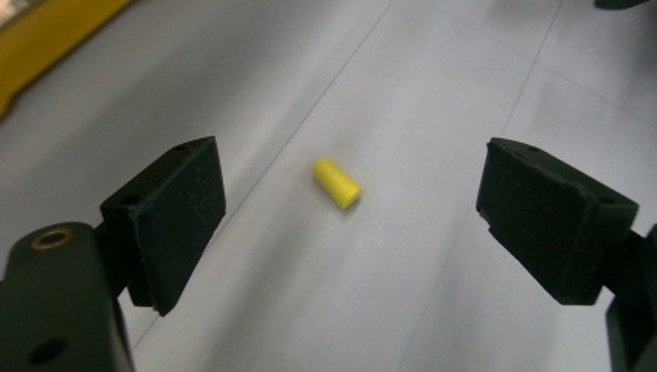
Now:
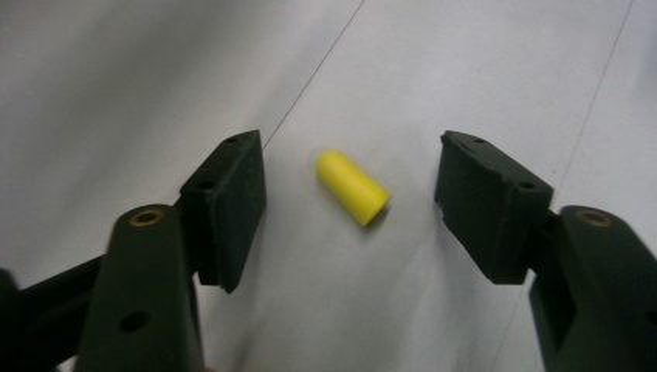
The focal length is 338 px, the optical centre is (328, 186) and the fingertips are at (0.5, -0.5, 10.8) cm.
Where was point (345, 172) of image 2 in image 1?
[331, 172]
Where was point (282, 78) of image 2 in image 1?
[290, 110]
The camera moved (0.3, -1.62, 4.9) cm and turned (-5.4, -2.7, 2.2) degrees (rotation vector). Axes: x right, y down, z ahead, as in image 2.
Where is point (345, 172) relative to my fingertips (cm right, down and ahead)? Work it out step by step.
Same point in image 1: (331, 172)
Lens distortion: small
Without the rotation = (331, 172) rotated by (5.4, 2.7, -2.2) degrees = (346, 139)
Parallax in y = 139 - 172 = -33 px
Pixels from centre = 139 - 186 = -47 px
Depth = (focal length × move down - pixels from centre × move ahead) / parallax = (338 × (-1.62) - (-47) × 4.9) / (-33) = (-547.56 - (-230.3)) / (-33) = -317.26 / (-33) = 9.6 cm
Right of the camera = (x - centre x) × depth / focal length = (345 - 328) × 9.6 / 338 = 0.5 cm
Down from the camera = (y - centre y) × depth / focal length = (172 - 186) × 9.6 / 338 = -0.4 cm
From the fingertips = (right, down, depth) - fingertips = (0.5, -0.4, 9.6) - (0.5, -0.5, 10.8) = (0.0, 0.1, -1.2) cm
Between the fingers? yes
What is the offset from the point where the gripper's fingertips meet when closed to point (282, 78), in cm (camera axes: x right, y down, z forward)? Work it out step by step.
Same point in image 1: (290, 110)
Lens distortion: small
Without the rotation = (290, 110) rotated by (5.4, 2.7, -2.2) degrees = (302, 77)
Parallax in x = 302 - 282 = 20 px
Pixels from centre = 302 - 328 = -26 px
Depth = (focal length × move right - pixels from centre × move ahead) / parallax = (338 × 0.3 - (-26) × 4.9) / 20 = (101.4 - (-127.4)) / 20 = 228.8 / 20 = 11.4 cm
Right of the camera = (x - centre x) × depth / focal length = (282 - 328) × 11.4 / 338 = -1.6 cm
Down from the camera = (y - centre y) × depth / focal length = (78 - 186) × 11.4 / 338 = -3.6 cm
From the fingertips = (right, down, depth) - fingertips = (-1.6, -3.6, 11.4) - (0.5, -0.5, 10.8) = (-2.1, -3.1, 0.6) cm
Between the fingers? no
